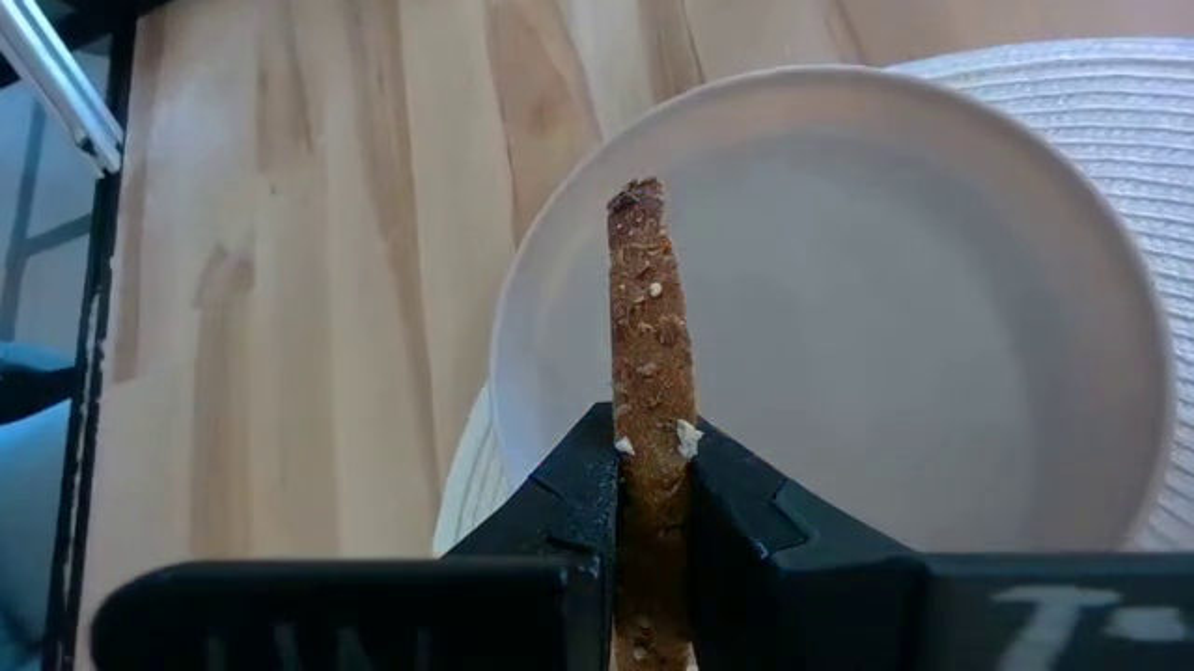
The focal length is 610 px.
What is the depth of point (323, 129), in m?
0.295
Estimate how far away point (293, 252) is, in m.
0.281
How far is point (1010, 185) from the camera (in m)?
0.185
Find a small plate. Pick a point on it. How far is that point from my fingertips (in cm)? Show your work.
Where the fingertips would meet: pixel (653, 439), depth ≈ 10.9 cm
Small plate: pixel (877, 317), depth ≈ 19.0 cm
Ahead = object depth - fingertip depth = 19.0 - 10.9 = 8.1 cm
Right of the fingertips ≈ 7.9 cm
Down from the fingertips ≈ -2.4 cm
Distance = √(ahead² + right² + down²) = √(8.1² + 7.9² + (-2.4)²) = 11.6 cm
